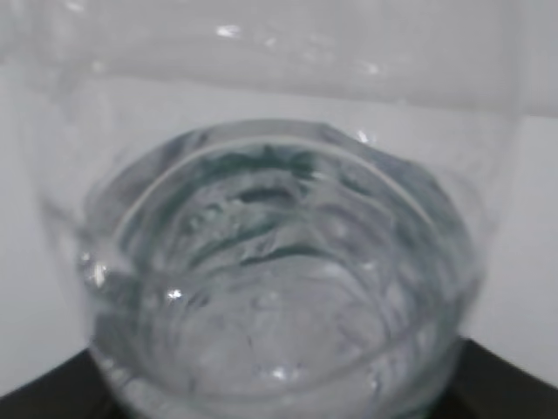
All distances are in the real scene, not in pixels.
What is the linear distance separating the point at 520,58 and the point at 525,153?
104mm

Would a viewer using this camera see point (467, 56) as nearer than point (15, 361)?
No

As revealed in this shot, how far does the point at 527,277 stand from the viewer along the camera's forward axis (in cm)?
20.5

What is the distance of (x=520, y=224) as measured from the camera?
0.237 metres

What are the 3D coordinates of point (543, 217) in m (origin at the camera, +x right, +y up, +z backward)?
(0.147, -0.013, -0.242)

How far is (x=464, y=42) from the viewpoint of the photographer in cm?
35.3

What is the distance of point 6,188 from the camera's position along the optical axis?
9.42 inches

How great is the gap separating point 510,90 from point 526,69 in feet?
0.065

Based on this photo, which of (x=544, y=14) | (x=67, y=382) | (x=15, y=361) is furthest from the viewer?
(x=544, y=14)

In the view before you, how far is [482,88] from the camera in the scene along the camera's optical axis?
14.52 inches

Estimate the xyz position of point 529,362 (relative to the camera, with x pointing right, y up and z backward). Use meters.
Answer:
(0.097, -0.066, -0.168)

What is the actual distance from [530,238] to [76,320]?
0.223 metres

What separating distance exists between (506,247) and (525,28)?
0.704ft

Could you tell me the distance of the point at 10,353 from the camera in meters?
0.161

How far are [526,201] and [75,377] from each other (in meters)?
0.258

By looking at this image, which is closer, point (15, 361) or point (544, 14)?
point (15, 361)

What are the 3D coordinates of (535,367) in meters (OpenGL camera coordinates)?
(0.098, -0.067, -0.166)

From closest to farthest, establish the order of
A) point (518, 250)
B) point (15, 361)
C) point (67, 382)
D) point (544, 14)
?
point (67, 382) < point (15, 361) < point (518, 250) < point (544, 14)

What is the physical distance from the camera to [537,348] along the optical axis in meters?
0.173

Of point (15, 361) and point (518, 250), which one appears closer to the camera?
point (15, 361)

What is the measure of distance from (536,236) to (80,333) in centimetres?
22.4

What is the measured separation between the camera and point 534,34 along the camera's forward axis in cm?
34.5

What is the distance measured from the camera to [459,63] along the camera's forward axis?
0.360 m
